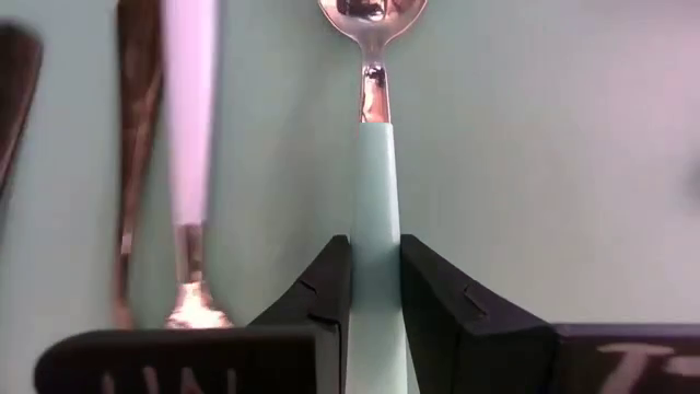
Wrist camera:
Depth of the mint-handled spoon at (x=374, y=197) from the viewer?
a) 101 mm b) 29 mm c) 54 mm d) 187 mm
a

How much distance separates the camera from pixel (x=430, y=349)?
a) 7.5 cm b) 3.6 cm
a

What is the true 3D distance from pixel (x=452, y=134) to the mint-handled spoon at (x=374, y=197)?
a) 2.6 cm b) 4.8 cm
b

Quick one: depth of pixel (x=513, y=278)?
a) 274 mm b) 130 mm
b

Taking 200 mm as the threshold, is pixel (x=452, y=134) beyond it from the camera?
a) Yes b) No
b

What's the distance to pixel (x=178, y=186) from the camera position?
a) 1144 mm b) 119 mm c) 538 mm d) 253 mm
b

